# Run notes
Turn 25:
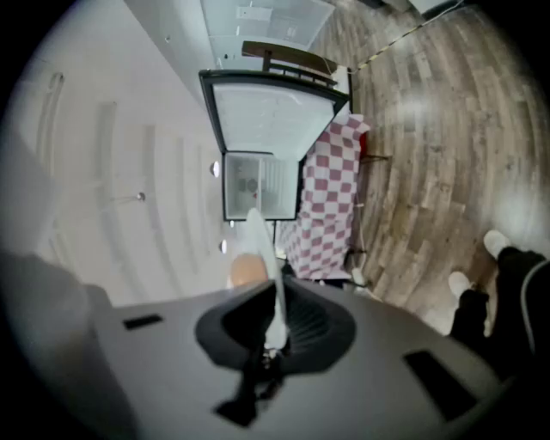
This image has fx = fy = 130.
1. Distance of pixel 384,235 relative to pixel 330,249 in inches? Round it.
approx. 22 inches
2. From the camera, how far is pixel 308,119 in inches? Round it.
approx. 16 inches
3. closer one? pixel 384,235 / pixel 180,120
pixel 384,235
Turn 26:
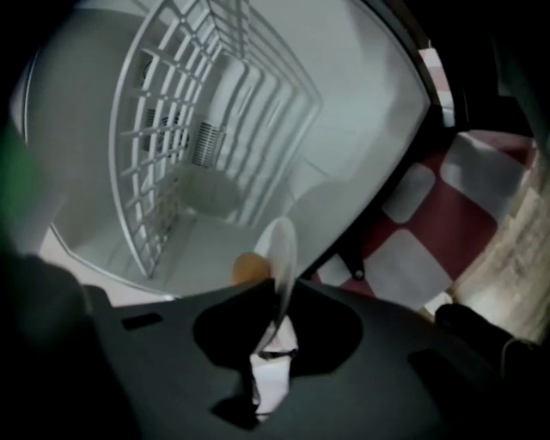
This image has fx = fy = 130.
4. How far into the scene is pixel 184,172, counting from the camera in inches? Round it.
approx. 9 inches
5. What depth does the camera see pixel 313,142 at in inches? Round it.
approx. 8 inches
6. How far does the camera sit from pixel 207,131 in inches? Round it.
approx. 8 inches
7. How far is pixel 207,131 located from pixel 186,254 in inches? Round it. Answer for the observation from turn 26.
approx. 10 inches
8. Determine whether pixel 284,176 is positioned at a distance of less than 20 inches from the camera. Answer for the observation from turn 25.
no
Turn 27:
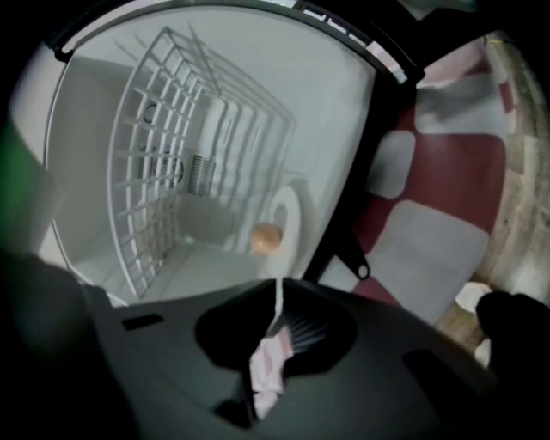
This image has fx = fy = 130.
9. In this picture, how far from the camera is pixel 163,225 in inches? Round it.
approx. 8 inches
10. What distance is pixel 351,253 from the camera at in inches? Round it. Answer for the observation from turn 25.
approx. 50 inches
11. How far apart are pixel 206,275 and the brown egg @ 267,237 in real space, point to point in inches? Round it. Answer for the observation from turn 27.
approx. 7 inches
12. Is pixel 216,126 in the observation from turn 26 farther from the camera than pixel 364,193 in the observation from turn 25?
no
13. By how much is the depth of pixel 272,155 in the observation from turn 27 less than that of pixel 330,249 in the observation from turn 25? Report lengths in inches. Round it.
23 inches
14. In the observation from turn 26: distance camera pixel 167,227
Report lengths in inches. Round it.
approx. 8 inches
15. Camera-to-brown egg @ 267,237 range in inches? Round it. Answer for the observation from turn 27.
approx. 6 inches
